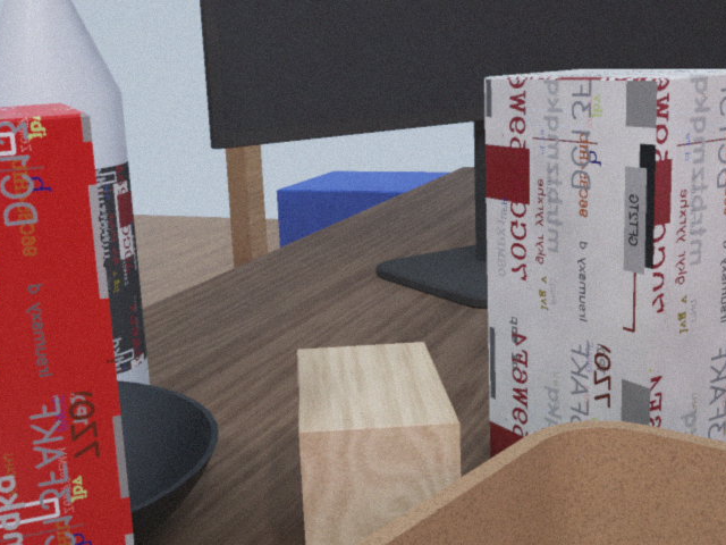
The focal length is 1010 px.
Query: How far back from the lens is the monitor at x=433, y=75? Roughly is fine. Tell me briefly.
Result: I'd estimate 0.80m.
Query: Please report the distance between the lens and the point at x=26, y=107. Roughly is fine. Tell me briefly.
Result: Depth: 0.30m.
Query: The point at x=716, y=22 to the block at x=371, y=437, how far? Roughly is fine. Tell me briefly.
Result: Estimated: 0.76m.
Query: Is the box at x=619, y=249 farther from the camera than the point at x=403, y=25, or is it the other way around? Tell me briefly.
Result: It would be the point at x=403, y=25.
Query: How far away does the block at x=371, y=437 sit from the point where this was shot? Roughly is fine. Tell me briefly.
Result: Somewhere near 0.35m.
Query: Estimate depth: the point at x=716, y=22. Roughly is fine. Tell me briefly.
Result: It's about 0.96m away.
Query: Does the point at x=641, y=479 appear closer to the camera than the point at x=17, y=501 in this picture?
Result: No
